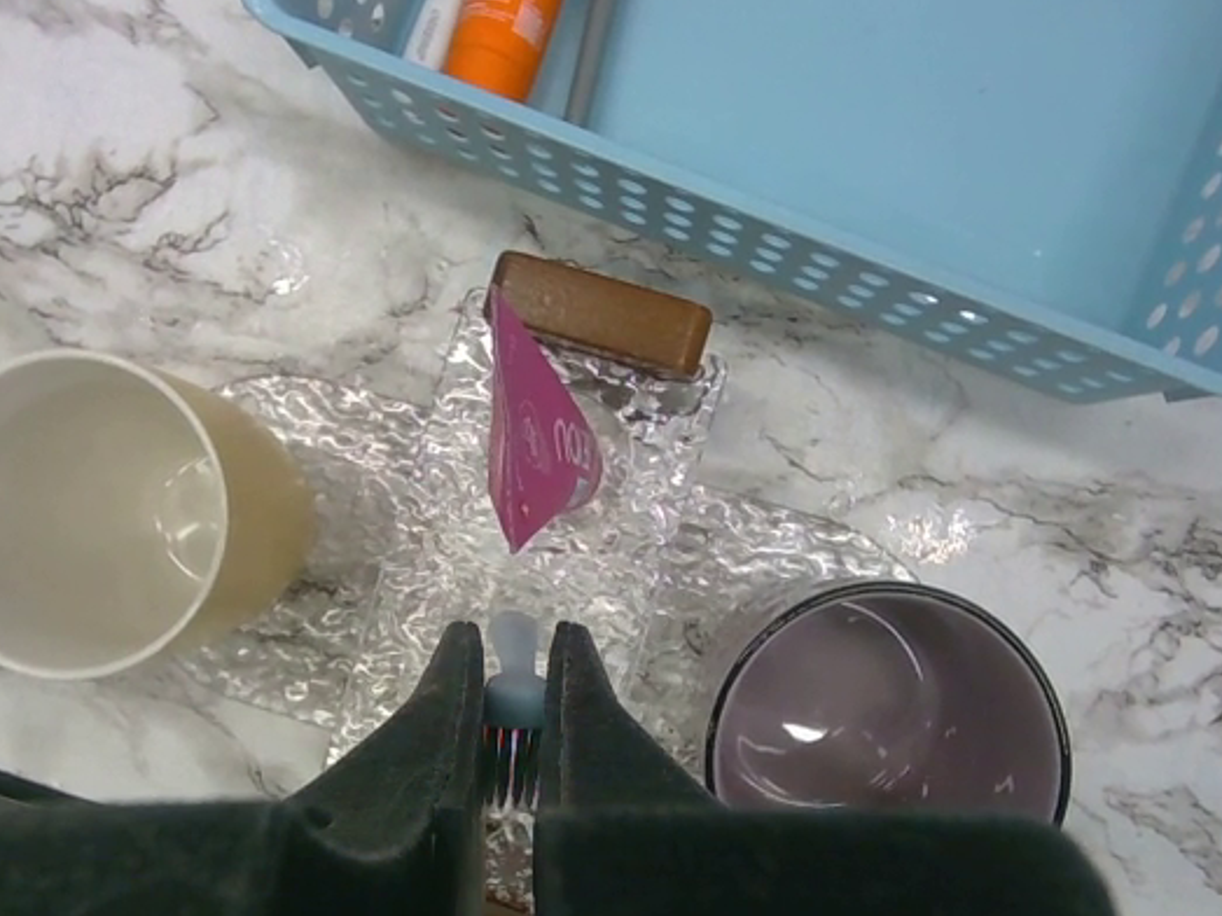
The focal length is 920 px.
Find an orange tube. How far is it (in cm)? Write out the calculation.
Pixel: (510, 10)
Edge pixels: (460, 4), (549, 34)
Apparent span = √((549 - 460)² + (34 - 4)²) = 94 px
Physical span ≈ 3.0 cm
Depth = focal length × physical span / apparent span = 920 × 3.0 / 94 = 29.4 cm
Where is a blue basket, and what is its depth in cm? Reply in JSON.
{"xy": [935, 103], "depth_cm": 30.9}
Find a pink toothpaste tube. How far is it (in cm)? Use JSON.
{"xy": [538, 442], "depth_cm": 17.9}
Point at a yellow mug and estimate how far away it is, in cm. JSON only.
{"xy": [80, 512], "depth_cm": 27.4}
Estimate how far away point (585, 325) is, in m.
0.24
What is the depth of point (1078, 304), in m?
0.30
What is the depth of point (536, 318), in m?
0.24
